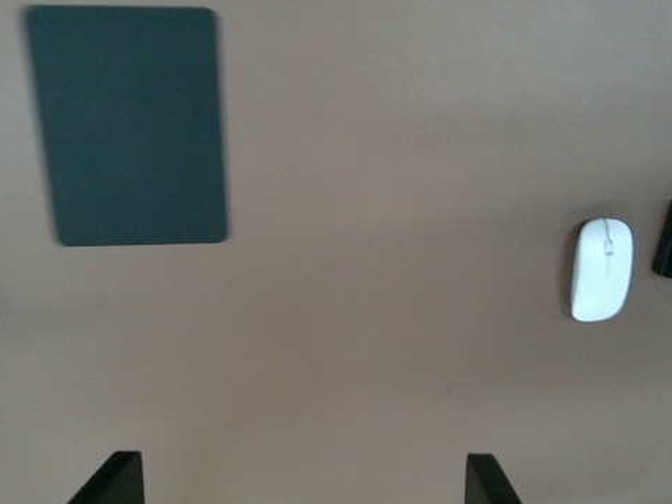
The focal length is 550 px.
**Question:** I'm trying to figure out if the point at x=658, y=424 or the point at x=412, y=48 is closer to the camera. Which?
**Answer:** The point at x=412, y=48.

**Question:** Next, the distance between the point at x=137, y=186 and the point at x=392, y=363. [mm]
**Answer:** ~315 millimeters.

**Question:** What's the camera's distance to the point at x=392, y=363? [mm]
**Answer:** ~590 millimeters.

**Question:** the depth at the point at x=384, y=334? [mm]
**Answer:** ~580 millimeters.

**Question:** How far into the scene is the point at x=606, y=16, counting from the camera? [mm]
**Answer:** ~519 millimeters.

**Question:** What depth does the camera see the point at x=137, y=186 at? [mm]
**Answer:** ~511 millimeters.

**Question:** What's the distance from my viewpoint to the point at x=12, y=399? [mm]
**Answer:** ~555 millimeters.

